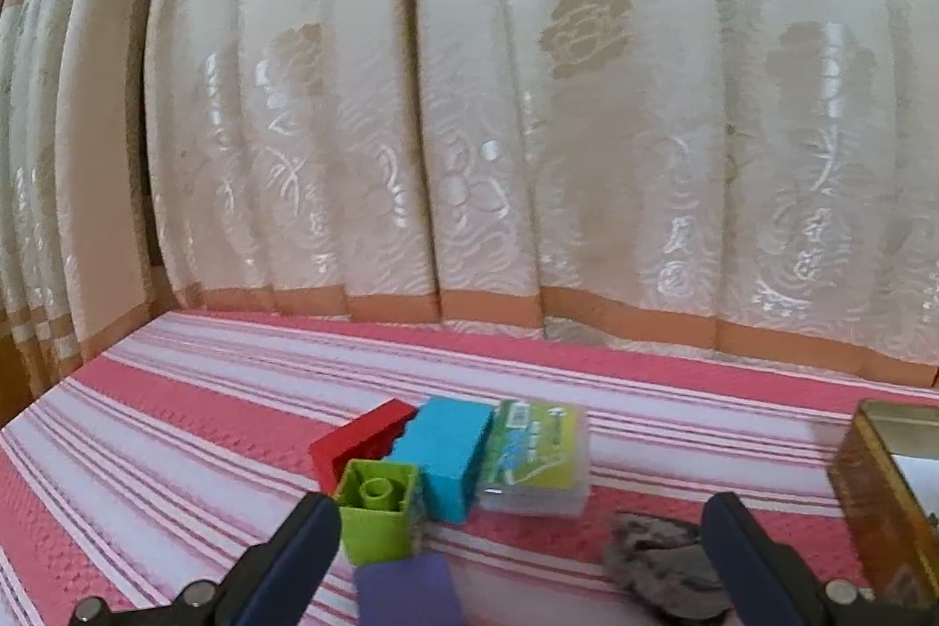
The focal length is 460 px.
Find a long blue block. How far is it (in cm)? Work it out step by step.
Position in the image: (451, 455)
Edge pixels: (392, 445), (479, 466)
Span in the image = √((479 − 392)² + (466 − 445)²) = 89 px
Physical span ≈ 4.4 cm
Distance = focal length × physical span ÷ span in the image = 460 × 4.4 ÷ 89 = 22.7 cm
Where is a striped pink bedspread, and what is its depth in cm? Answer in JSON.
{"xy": [159, 455], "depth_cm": 23.2}
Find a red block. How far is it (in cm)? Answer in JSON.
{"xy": [360, 437], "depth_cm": 21.7}
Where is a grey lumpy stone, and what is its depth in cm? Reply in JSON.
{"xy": [662, 560], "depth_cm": 15.6}
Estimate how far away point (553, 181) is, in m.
0.357
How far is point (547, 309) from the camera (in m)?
0.418
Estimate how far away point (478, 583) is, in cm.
18.2
